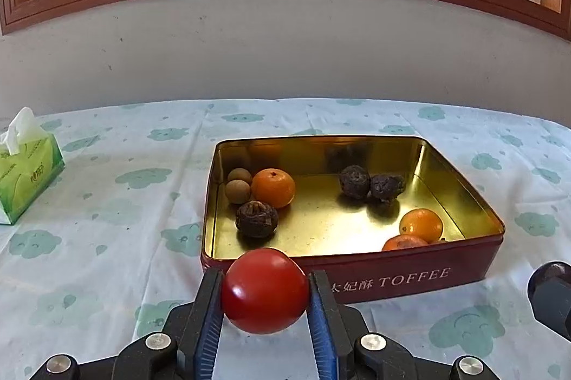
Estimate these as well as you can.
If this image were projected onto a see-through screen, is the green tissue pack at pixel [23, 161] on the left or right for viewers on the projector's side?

left

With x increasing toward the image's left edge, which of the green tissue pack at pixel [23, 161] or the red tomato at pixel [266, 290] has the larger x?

the green tissue pack

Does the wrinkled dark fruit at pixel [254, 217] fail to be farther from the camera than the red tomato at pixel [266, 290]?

no

